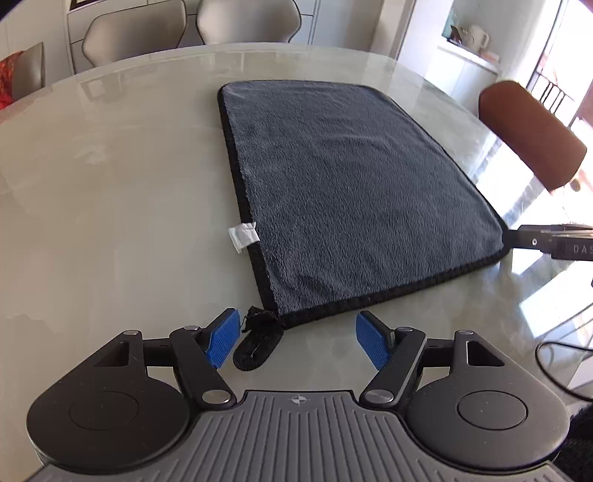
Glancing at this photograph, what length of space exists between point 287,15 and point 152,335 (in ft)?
4.155

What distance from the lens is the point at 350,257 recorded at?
0.667ft

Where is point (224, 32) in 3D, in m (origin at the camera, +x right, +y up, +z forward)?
(-0.299, 0.896, 0.846)

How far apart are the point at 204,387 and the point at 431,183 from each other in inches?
11.81

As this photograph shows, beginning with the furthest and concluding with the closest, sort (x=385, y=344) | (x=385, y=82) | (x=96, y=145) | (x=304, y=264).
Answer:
(x=385, y=82), (x=96, y=145), (x=304, y=264), (x=385, y=344)

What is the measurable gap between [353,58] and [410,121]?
352mm

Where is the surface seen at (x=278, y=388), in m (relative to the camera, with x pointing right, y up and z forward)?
(-0.011, -0.078, 0.145)

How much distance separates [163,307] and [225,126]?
8.43 inches

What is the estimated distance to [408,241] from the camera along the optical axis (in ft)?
0.729

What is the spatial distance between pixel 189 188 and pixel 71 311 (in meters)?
0.141

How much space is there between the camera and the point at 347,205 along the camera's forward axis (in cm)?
23.4

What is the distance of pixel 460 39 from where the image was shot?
121.1 centimetres

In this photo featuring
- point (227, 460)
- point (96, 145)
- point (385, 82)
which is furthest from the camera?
point (385, 82)

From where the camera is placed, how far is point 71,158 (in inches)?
9.06

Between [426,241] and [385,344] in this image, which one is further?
[426,241]

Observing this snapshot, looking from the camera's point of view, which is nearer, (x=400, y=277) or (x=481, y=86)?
(x=400, y=277)

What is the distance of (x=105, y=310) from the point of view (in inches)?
5.93

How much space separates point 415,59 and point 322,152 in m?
1.370

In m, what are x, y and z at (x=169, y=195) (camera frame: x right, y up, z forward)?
(-0.108, 0.047, 0.215)

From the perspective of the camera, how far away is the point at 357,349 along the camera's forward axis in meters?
0.166

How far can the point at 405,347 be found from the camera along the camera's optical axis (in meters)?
0.084

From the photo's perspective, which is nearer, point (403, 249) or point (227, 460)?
point (227, 460)

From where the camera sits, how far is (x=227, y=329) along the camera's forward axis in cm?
11.8
